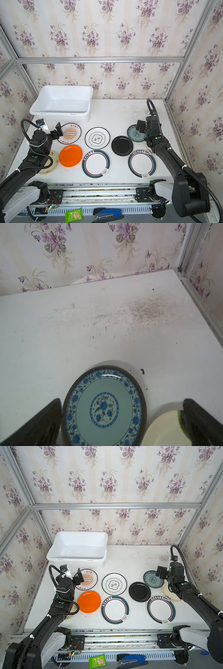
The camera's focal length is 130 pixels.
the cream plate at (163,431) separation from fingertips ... 18 cm.
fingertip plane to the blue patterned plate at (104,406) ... 9 cm.
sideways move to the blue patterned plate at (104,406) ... Left by 3 cm.
